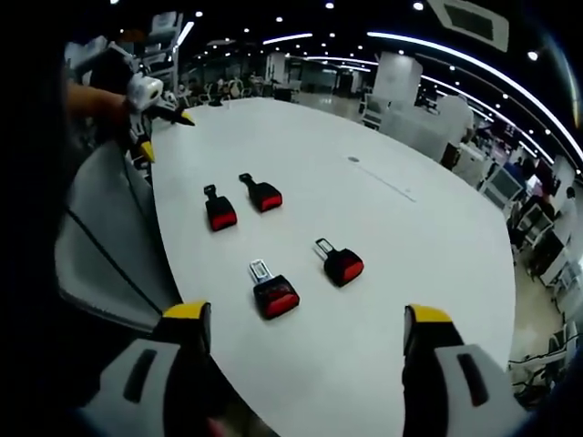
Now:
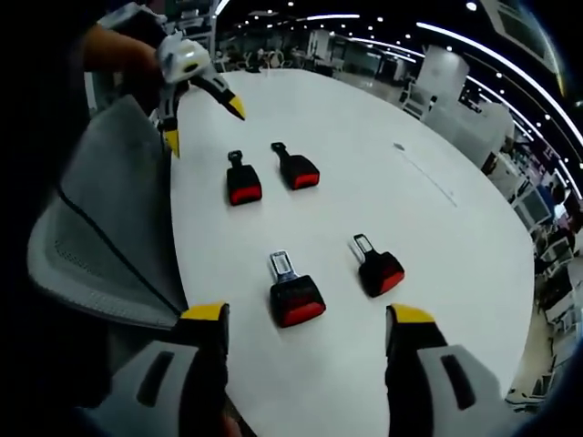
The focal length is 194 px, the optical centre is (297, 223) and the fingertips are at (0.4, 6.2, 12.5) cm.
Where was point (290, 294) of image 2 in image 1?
[269, 291]
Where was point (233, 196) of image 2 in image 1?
[214, 223]
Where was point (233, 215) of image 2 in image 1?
[216, 238]
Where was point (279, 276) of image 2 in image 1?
[258, 279]
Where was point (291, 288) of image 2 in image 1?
[269, 286]
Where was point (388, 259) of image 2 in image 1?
[347, 255]
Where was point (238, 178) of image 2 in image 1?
[215, 209]
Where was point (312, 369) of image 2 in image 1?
[295, 354]
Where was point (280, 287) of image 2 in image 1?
[260, 287]
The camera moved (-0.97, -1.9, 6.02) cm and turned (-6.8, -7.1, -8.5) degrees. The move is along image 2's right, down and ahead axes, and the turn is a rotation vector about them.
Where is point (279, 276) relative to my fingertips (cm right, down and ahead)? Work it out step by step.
Same point in image 1: (258, 279)
Lens distortion: small
With the camera's turn undone = (258, 279) rotated by (6.8, 7.1, 8.5) degrees = (277, 250)
Disparity in y = 250 - 276 = -26 px
Pixels from centre = 250 - 223 = 27 px
Depth = (focal length * move down - pixels from centre * move ahead) / disparity = (194 * (-1.9) - 27 * 6.02) / (-26) = (-368.6 - 162.54) / (-26) = -531.14 / (-26) = 20.4 cm
Right of the camera: about -2.0 cm
Down from the camera: about 5.8 cm
From the fingertips = (right, down, depth) - fingertips = (-2.0, 5.8, 20.4) - (0.4, 6.2, 12.5) = (-2.4, -0.4, 7.9) cm
Between the fingers? no
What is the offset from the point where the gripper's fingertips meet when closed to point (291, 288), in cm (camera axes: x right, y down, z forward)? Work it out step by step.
Same point in image 1: (269, 286)
Lens distortion: small
With the camera's turn undone = (269, 286) rotated by (6.8, 7.1, 8.5) degrees = (287, 258)
Disparity in y = 258 - 288 = -30 px
Pixels from centre = 258 - 223 = 35 px
Depth = (focal length * move down - pixels from centre * move ahead) / disparity = (194 * (-1.9) - 35 * 6.02) / (-30) = (-368.6 - 210.7) / (-30) = -579.3 / (-30) = 19.3 cm
Right of the camera: about -0.7 cm
Down from the camera: about 6.8 cm
From the fingertips = (right, down, depth) - fingertips = (-0.7, 6.8, 19.3) - (0.4, 6.2, 12.5) = (-1.1, 0.6, 6.8) cm
Between the fingers? no
